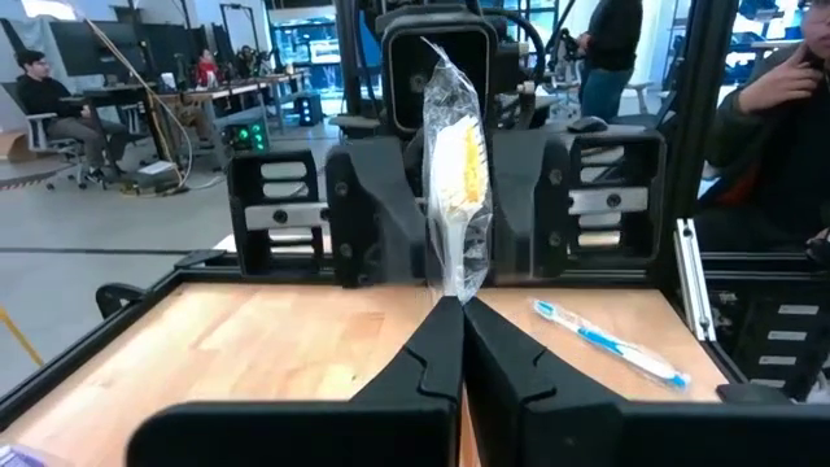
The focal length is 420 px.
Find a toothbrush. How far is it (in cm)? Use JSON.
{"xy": [646, 363], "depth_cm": 44.1}
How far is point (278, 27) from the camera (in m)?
4.829
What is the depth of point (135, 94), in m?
3.949
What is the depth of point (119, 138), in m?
4.219
